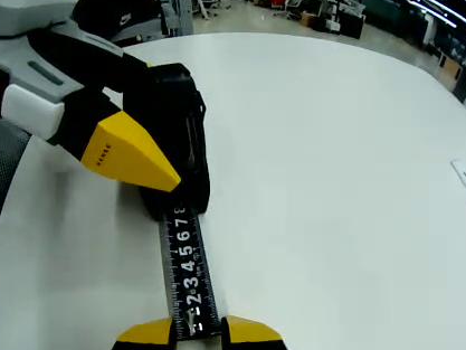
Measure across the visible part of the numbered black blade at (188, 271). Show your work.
True span ≈ 2.3 cm
Endpoints: (166, 277), (206, 268)
Span in the image = sqrt((206 - 166)^2 + (277 - 268)^2) = 41 px
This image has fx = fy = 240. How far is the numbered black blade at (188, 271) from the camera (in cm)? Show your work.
Distance = focal length * true span / span in the image = 240 * 2.3 / 41 = 13.5 cm
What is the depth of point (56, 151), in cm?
21.9
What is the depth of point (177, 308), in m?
0.112
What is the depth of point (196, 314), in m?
0.112
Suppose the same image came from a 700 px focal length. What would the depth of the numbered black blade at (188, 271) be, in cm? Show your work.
Distance = focal length * true span / span in the image = 700 * 2.3 / 41 = 39.3 cm
